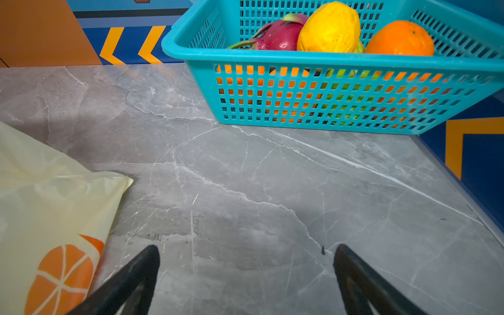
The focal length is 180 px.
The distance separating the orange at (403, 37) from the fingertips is 30 cm.
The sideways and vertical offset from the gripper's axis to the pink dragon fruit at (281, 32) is 6 cm right and 12 cm up.
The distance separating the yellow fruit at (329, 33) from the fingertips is 24 cm.
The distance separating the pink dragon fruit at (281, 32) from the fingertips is 29 cm.
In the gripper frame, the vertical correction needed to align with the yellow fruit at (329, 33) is 11 cm up.
